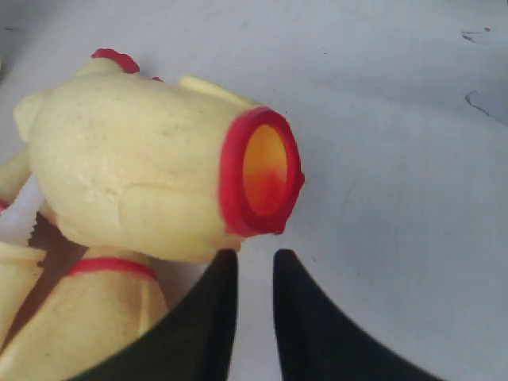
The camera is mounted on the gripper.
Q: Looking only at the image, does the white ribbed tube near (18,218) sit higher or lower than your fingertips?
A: Higher
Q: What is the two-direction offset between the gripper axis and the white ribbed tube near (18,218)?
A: Left by 12.2 cm, then down by 2.2 cm
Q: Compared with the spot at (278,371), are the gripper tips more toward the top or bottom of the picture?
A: Top
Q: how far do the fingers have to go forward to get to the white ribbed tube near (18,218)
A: Roughly 8.1 cm
